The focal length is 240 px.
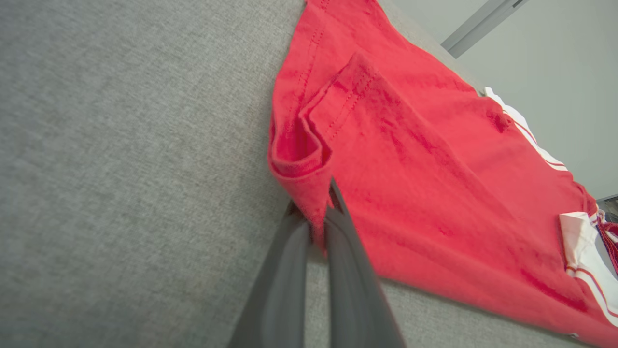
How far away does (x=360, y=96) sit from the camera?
148 mm

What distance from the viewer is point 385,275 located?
116mm

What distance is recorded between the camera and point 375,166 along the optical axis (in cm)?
13.4

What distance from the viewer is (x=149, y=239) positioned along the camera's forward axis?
0.261ft

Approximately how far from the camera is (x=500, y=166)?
22.4cm

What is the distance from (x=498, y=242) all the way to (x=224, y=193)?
183 mm

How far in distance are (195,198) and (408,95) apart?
0.17m

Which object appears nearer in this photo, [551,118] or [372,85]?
[372,85]

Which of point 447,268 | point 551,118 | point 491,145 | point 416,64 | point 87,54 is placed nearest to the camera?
point 87,54

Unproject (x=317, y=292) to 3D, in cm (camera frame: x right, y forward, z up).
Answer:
(0.4, 10.0, -5.4)

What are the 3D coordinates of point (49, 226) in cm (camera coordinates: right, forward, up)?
(-8.0, 6.8, -1.9)

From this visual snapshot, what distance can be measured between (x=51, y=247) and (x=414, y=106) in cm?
21.1

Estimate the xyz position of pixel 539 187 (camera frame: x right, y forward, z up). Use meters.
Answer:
(0.251, 0.246, -0.024)

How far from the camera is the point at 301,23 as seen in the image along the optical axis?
156 millimetres

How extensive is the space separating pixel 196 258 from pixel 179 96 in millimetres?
67

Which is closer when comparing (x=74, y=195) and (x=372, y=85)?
(x=74, y=195)

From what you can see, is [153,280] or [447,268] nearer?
[153,280]

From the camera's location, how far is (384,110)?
15.1 cm

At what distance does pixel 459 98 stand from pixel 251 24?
201 mm

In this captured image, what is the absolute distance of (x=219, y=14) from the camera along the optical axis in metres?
0.13

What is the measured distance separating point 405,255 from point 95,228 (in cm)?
13.2

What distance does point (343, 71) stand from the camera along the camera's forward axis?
148mm

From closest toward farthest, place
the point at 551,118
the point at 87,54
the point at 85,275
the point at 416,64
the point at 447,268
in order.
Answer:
1. the point at 85,275
2. the point at 87,54
3. the point at 447,268
4. the point at 416,64
5. the point at 551,118
